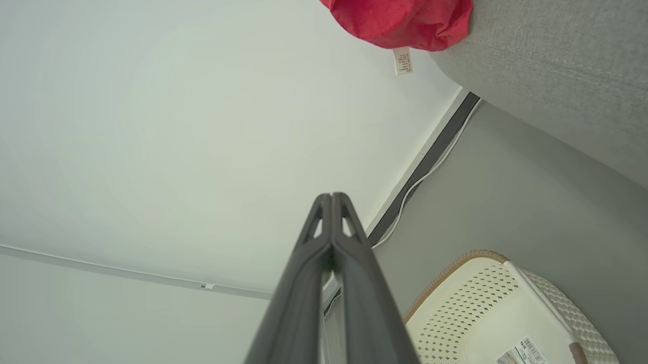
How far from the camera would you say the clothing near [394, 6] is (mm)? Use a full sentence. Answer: The distance between the lens and the clothing near [394, 6] is 246 mm.
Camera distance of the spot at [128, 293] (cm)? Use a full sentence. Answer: The camera sees the spot at [128, 293] at a depth of 70.3 cm.
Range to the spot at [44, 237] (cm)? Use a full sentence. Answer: The range from the camera to the spot at [44, 237] is 68.3 cm.
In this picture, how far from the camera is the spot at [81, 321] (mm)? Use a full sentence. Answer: The camera sees the spot at [81, 321] at a depth of 615 mm.
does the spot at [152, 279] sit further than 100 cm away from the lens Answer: no
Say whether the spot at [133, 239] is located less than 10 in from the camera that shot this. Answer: no
